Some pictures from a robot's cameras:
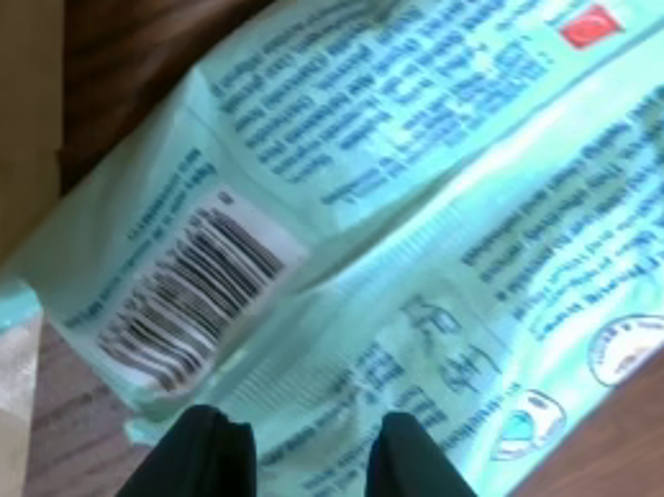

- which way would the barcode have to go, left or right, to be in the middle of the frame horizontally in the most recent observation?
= right
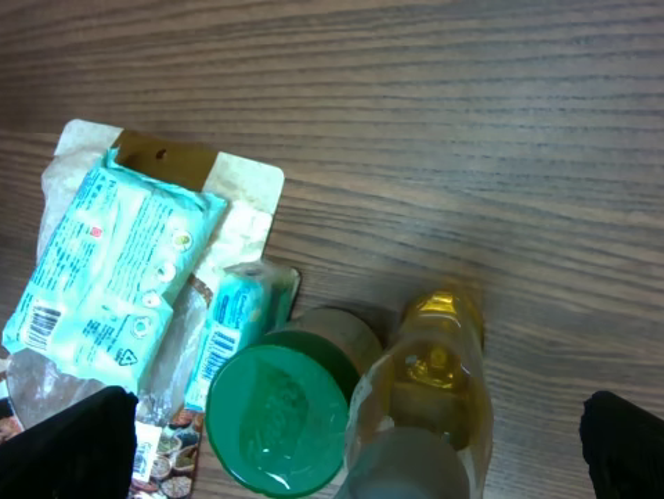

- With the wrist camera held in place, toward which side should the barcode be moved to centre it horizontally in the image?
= right
